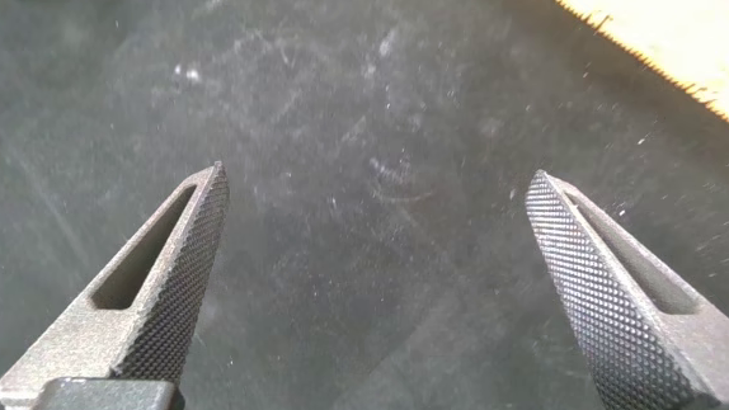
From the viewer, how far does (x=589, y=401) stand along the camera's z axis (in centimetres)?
20.6

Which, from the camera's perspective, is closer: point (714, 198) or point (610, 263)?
point (610, 263)

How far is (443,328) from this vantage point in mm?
220

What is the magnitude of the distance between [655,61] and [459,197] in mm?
127

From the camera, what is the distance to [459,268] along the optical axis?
22.5cm

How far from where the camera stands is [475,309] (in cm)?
22.0

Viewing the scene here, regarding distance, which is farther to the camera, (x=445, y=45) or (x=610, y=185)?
(x=445, y=45)

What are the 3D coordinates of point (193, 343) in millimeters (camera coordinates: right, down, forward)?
(-98, 79, 232)

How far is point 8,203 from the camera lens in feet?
0.857

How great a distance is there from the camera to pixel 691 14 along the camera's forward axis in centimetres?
19.2

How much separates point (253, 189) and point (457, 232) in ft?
0.397

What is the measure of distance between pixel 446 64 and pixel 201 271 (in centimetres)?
19.4

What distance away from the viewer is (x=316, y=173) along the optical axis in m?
0.242

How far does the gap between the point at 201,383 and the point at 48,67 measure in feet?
0.792

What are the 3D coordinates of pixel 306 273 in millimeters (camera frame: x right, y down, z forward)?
(-33, 39, 233)

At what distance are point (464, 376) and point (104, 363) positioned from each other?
18.4cm

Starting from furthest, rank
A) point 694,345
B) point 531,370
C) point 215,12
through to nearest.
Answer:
1. point 215,12
2. point 531,370
3. point 694,345

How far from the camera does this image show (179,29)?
27.0cm

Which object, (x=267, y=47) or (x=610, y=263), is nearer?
(x=610, y=263)

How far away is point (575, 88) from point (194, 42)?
0.237 meters

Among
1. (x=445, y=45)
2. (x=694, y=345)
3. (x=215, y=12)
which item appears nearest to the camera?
(x=694, y=345)

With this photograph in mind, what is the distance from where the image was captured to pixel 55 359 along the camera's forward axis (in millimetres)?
70

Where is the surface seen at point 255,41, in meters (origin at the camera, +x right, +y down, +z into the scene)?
(-0.070, -0.106, 0.263)
